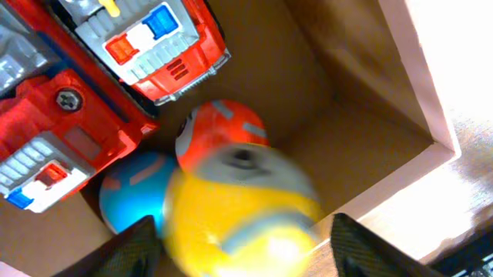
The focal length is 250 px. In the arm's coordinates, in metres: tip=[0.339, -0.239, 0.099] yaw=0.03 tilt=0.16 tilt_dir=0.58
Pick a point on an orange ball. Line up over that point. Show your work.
Orange ball: pixel (223, 123)
Where the gripper would land: (244, 227)
Error right in the picture ≈ -0.005 m
Error up in the picture ≈ 0.024 m
Picture right, in the arm's axes = (cos(yaw), sin(yaw)) = (cos(0.03), sin(0.03)) = (1.000, 0.030)
Picture up, in the arm's axes = (-sin(yaw), cos(yaw)) = (-0.030, 1.000)
Move = error right × picture right + error up × picture up = -0.005 × (1.000, 0.030) + 0.024 × (-0.030, 1.000) = (-0.006, 0.024) m
Target = tip + move = (0.339, -0.239) + (-0.006, 0.024) = (0.333, -0.215) m
Length of the move = √((-0.006)² + 0.024²) = 0.025 m
Lined up before the move (within 0.02 m)? 0.025 ≥ 0.02, so no
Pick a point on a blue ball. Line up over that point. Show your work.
Blue ball: pixel (132, 193)
Where the gripper would land: (244, 227)
Error right in the picture ≈ -0.059 m
Error up in the picture ≈ -0.016 m, ignoring height (the point only appears above the landing spot because of the viewpoint)
Picture right, in the arm's axes = (cos(yaw), sin(yaw)) = (cos(0.03), sin(0.03)) = (1.000, 0.030)
Picture up, in the arm's axes = (-sin(yaw), cos(yaw)) = (-0.030, 1.000)
Move = error right × picture right + error up × picture up = -0.059 × (1.000, 0.030) + (-0.016) × (-0.030, 1.000) = (-0.059, -0.018) m
Target = tip + move = (0.339, -0.239) + (-0.059, -0.018) = (0.280, -0.257) m
Length of the move = √((-0.059)² + (-0.018)²) = 0.062 m
Lined up before the move (within 0.02 m)? 0.062 ≥ 0.02, so no
